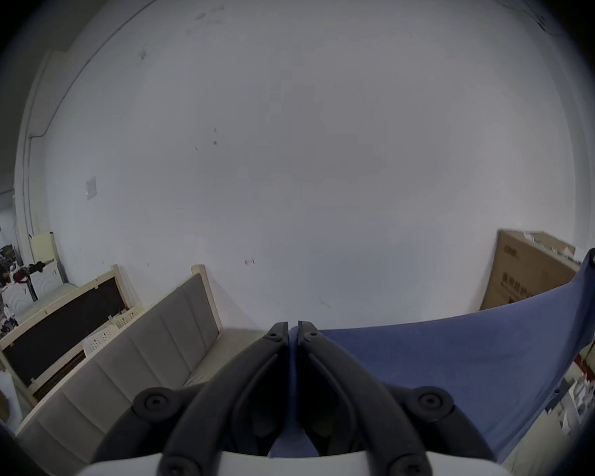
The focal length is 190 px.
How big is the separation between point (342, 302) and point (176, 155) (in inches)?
41.69

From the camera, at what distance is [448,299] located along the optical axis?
76.3 centimetres

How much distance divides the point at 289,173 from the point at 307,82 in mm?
392

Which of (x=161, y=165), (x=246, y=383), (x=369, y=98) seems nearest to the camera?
(x=246, y=383)

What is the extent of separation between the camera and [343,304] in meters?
0.847

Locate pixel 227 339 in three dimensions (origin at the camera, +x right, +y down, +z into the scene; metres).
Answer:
(-0.366, 0.529, 0.878)

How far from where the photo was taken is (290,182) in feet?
2.432

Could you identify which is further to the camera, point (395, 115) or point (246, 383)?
point (395, 115)

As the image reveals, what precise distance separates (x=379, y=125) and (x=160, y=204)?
1084 millimetres

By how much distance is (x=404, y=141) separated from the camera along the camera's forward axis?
623 mm

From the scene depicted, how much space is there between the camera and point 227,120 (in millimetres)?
699

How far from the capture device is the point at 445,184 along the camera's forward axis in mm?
636

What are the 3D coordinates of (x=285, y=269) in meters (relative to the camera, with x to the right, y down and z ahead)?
(-0.054, 0.138, 0.842)

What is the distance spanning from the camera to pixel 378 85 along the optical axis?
569mm

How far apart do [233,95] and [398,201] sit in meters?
0.820

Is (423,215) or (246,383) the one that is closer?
(246,383)

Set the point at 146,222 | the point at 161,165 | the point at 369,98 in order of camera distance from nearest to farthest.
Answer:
1. the point at 369,98
2. the point at 161,165
3. the point at 146,222

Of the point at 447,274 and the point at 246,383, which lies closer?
the point at 246,383

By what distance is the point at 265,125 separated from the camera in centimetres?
68.8

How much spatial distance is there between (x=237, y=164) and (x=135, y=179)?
69.4cm

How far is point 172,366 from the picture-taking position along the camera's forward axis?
1.789ft

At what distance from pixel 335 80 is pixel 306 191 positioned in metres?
0.477

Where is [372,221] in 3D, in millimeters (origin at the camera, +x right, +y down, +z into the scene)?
(298, -65, 734)
